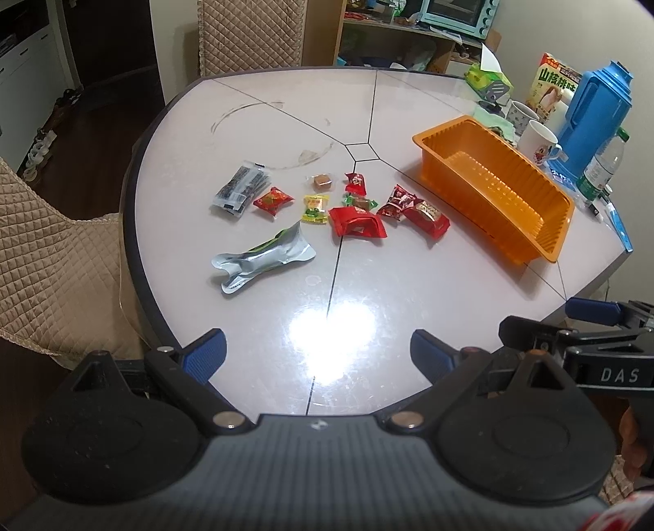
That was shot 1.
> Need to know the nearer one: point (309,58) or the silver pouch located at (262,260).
the silver pouch located at (262,260)
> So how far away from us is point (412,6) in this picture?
1.016 m
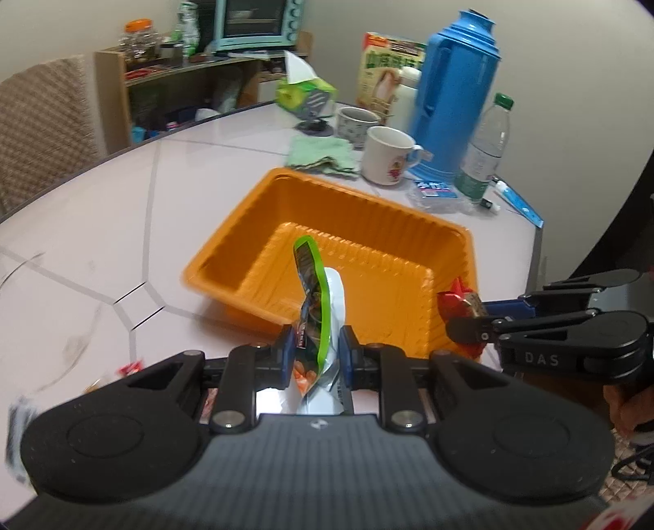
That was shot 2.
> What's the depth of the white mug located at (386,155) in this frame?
0.469 m
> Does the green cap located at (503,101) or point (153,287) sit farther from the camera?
the green cap located at (503,101)
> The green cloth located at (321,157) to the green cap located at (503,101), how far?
0.327 m
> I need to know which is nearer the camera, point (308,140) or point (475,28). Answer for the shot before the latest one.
point (308,140)
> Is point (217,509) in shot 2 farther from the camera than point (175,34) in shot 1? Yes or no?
no
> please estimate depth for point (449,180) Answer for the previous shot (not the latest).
0.413 m
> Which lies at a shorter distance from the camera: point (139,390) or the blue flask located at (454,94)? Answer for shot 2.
point (139,390)
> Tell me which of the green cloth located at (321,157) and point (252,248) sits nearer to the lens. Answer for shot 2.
point (252,248)
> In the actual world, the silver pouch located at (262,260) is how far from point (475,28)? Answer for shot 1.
1.635 m
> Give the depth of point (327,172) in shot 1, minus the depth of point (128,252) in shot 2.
0.108 m
